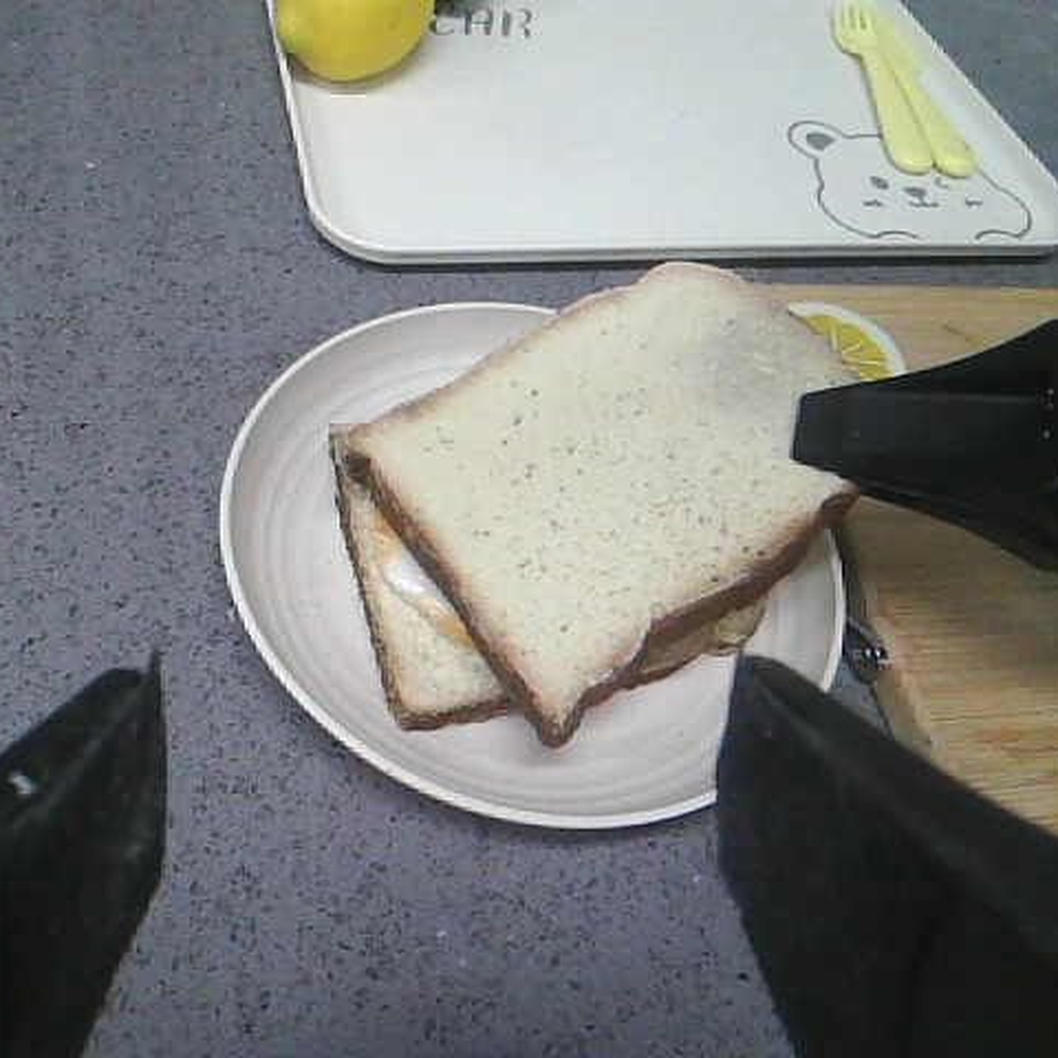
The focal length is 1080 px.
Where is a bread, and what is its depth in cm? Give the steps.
Position in the image: (600, 494)
Edges: (535, 332), (731, 609)
Size in pixels = √((731 − 535)² + (609 − 332)²) = 339 px
Physical size ≈ 10.7 cm
Distance from the camera = focal length × physical size / size in pixels = 1080 × 10.7 / 339 = 34.1 cm
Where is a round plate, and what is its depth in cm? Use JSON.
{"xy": [640, 761], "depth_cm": 31.8}
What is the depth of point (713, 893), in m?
0.301
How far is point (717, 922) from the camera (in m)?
0.296
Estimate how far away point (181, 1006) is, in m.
0.263
